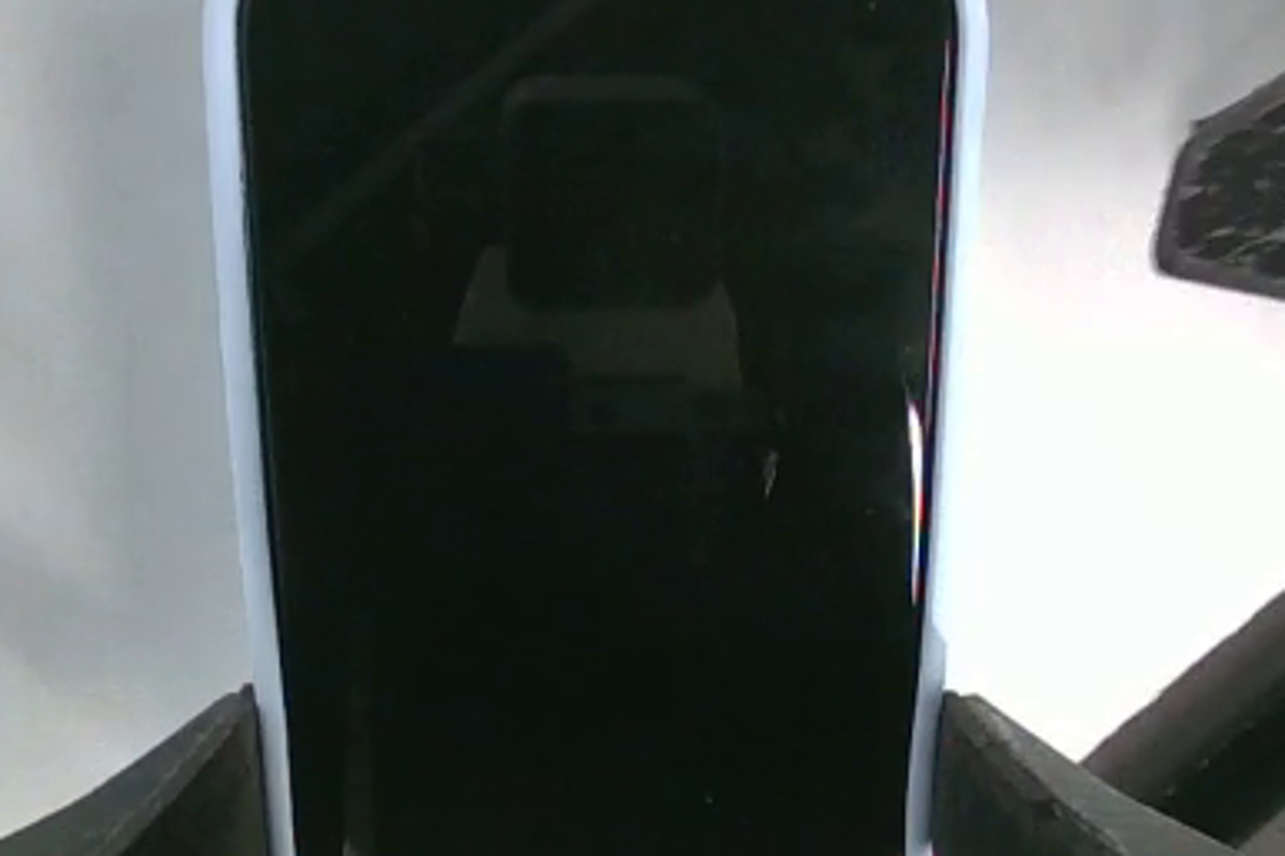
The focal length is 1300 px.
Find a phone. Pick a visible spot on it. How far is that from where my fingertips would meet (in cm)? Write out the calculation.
Where the fingertips would meet: pixel (608, 724), depth ≈ 14.9 cm
Phone: pixel (594, 158), depth ≈ 12.4 cm
Forward = object depth - fingertip depth = 12.4 - 14.9 = -2.5 cm
Right of the fingertips ≈ -0.1 cm
Down from the fingertips ≈ -5.7 cm
Straight-line distance = √(forward² + right² + down²) = √((-2.5)² + (-0.1)² + (-5.7)²) = 6.2 cm
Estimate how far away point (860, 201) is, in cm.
12.6
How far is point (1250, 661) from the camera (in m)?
0.251
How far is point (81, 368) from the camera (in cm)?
17.4
